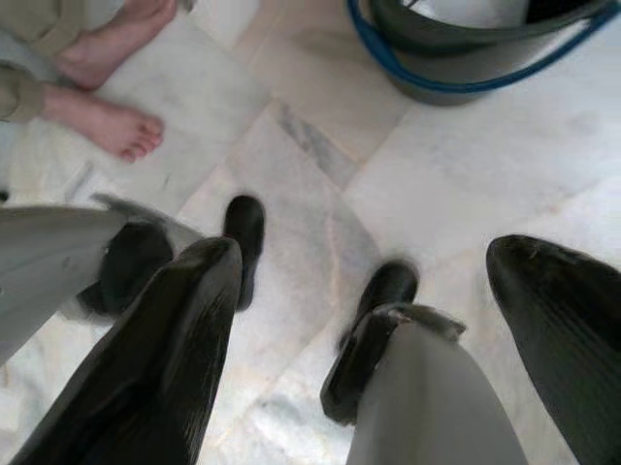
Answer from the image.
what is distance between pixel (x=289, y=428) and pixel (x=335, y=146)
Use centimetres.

48.9

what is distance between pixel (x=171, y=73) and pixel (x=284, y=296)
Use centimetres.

45.7

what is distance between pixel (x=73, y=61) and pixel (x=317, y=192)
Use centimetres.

47.5

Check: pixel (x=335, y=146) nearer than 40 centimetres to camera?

No

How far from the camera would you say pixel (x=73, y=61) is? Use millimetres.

662

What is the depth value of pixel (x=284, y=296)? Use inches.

26.2

